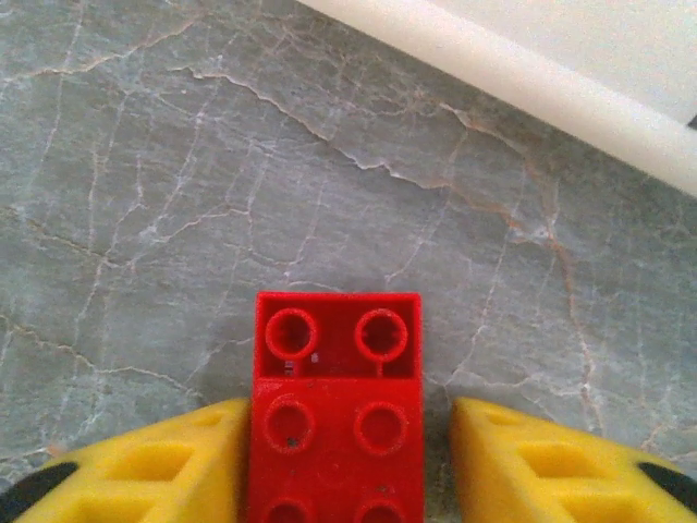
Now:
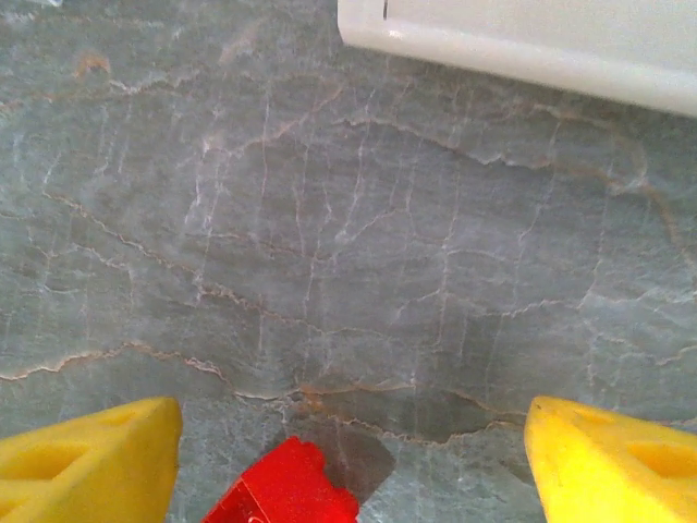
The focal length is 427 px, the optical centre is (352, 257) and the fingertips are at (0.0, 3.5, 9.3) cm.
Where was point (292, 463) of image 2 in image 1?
out of view
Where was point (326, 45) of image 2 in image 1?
out of view
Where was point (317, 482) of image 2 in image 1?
out of view
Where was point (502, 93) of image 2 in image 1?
[403, 78]
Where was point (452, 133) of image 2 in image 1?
[328, 118]
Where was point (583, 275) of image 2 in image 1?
[458, 342]
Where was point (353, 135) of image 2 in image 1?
[194, 92]
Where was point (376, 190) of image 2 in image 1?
[210, 177]
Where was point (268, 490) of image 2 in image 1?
out of view
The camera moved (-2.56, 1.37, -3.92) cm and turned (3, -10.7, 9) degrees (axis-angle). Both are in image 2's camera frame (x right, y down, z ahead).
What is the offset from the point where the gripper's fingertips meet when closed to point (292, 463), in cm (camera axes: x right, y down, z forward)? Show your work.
Same point in image 1: out of view, so can't triangulate
Depth by eye ≈ 11.5 cm
Right of the camera = (x − centre x) × depth / focal length = (292 − 352) × 11.5 / 427 = -1.6 cm
Down from the camera = (y − centre y) × depth / focal length = (463 − 257) × 11.5 / 427 = 5.5 cm
Offset = (right, down, depth) − fingertips = (-1.6, 5.5, 11.5) − (0.0, 3.5, 9.3) = (-1.6, 2.0, 2.2) cm
Is that point where the fingertips would close? no
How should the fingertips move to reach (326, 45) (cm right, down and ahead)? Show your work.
Same point in image 1: out of view, so can't triangulate
Depth by eye ≈ 16.6 cm
Right of the camera = (x − centre x) × depth / focal length = (326 − 352) × 16.6 / 427 = -1.0 cm
Down from the camera = (y − centre y) × depth / focal length = (45 − 257) × 16.6 / 427 = -8.2 cm
Offset = (right, down, depth) − fingertips = (-1.0, -8.2, 16.6) − (0.0, 3.5, 9.3) = (-1.0, -11.7, 7.3) cm
Is that point where the fingertips would close? no
